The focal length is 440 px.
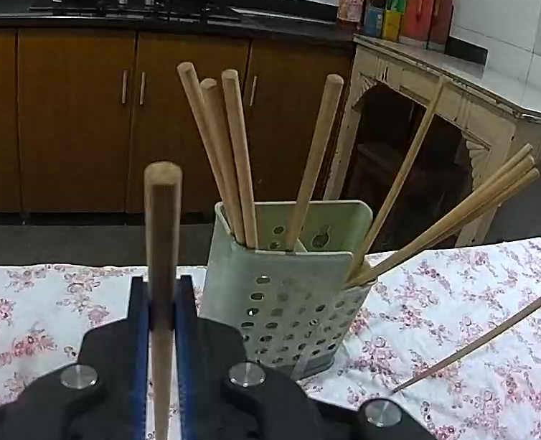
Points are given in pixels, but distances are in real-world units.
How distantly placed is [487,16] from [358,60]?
2.785ft

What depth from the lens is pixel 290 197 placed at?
1783 mm

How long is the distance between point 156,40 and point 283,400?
1.349m

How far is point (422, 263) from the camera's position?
580 mm

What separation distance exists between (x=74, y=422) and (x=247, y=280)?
0.217 meters

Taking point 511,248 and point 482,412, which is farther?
point 511,248

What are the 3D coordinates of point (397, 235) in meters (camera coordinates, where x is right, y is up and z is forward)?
(0.437, -0.058, 1.462)

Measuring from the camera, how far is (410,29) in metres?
1.817

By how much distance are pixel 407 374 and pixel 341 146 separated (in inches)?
51.12

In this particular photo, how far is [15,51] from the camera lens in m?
1.077

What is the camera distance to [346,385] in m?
0.376

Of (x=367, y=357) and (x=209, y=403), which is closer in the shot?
(x=209, y=403)

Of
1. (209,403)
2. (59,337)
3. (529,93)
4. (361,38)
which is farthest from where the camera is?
(361,38)

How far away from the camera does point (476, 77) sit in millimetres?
1133

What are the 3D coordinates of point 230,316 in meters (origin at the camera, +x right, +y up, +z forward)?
(-0.026, -0.068, 0.303)

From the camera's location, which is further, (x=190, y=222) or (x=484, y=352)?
(x=190, y=222)

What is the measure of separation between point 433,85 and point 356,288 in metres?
0.984

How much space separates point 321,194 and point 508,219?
877mm

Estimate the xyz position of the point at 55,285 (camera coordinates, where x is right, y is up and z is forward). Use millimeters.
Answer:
(-204, -67, 386)

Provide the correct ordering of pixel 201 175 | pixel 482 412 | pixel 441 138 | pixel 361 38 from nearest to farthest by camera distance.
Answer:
pixel 482 412 < pixel 361 38 < pixel 201 175 < pixel 441 138

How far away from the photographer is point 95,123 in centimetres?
130.9

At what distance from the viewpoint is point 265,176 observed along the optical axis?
1.677m

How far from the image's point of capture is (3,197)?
1.310m
